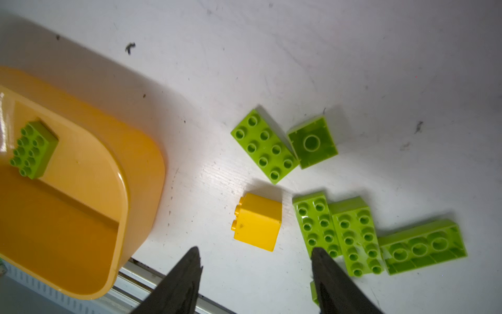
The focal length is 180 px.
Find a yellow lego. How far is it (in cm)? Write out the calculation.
Position in the image: (258, 212)
Edges: (234, 214), (279, 228)
Size in pixels = sqrt((279 - 234)**2 + (228 - 214)**2) = 47 px
Physical size ~ 4.2 cm
Distance from the camera = focal length * physical size / size in pixels = 180 * 4.2 / 47 = 16.1 cm
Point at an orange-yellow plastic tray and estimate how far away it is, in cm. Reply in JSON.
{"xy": [77, 217], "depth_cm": 21.7}
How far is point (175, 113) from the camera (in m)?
0.181
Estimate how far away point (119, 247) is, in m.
0.149
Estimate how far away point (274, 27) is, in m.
0.150
